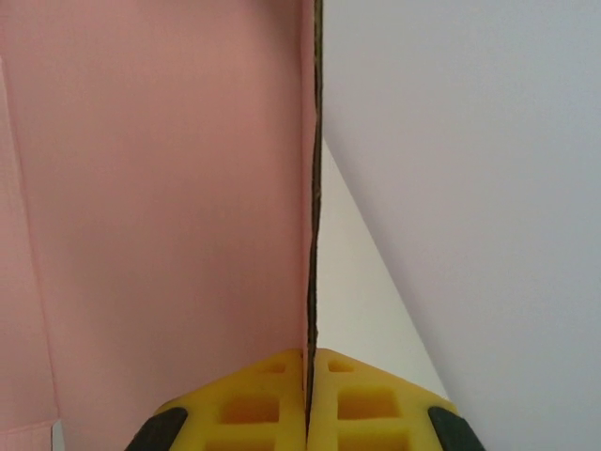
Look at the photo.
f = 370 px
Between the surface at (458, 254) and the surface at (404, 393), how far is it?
Close to 46.8 cm.

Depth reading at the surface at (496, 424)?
54.8 cm from the camera.

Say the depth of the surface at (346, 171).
Roughly 54.4 cm.

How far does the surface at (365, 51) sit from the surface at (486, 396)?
That's roughly 52.4 cm.

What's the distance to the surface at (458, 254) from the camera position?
Roughly 49.5 cm from the viewpoint.

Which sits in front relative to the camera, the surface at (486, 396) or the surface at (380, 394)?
The surface at (380, 394), I think.

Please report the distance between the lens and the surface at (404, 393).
The depth is 6.8 cm.

